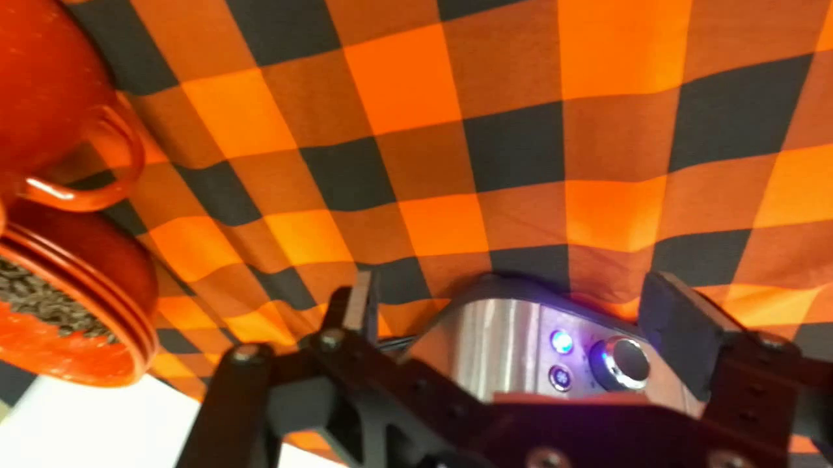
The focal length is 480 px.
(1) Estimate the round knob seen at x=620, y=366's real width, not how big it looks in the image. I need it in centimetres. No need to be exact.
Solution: 3
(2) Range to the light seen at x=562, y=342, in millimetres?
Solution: 231
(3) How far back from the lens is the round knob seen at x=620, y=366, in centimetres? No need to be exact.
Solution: 22
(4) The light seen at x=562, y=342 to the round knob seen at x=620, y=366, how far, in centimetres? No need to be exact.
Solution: 3
